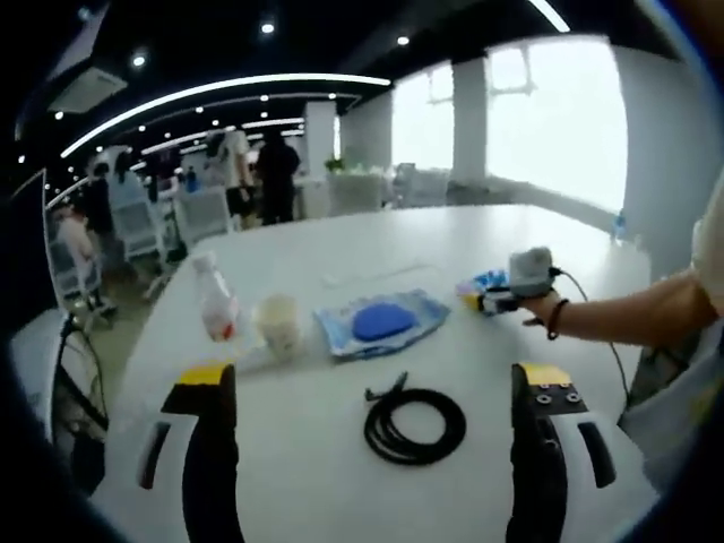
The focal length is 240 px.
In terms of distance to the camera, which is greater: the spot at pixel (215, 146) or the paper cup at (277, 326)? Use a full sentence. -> Depth comparison of the spot at pixel (215, 146) and the paper cup at (277, 326): the farther is the spot at pixel (215, 146).
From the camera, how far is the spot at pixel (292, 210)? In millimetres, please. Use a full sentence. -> Measured from the camera, the spot at pixel (292, 210) is 2623 mm away.
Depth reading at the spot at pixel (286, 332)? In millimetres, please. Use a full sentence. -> The range from the camera to the spot at pixel (286, 332) is 289 mm.
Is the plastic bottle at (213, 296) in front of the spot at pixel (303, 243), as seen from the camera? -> yes
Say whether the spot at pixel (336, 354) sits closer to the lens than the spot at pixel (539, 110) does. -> yes
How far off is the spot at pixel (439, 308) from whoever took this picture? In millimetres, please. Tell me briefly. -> The spot at pixel (439, 308) sits 400 mm from the camera.
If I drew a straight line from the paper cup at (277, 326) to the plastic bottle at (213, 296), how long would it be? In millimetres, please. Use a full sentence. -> The segment joining the paper cup at (277, 326) and the plastic bottle at (213, 296) has a length of 90 mm.
